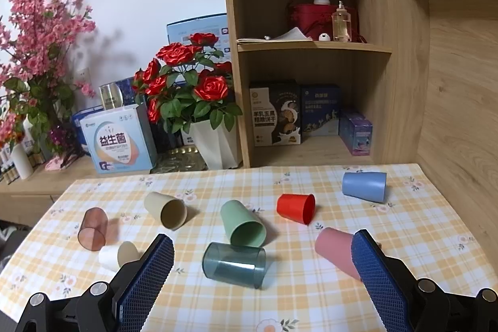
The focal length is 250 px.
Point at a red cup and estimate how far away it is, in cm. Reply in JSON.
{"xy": [297, 208], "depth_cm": 48.8}
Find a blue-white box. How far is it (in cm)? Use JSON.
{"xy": [119, 147], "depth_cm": 79.2}
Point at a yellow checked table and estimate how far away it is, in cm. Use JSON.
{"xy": [225, 327], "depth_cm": 32.0}
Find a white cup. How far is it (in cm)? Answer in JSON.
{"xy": [119, 255], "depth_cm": 38.0}
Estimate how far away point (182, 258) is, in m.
0.45
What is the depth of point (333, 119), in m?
0.93
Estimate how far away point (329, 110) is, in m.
0.91
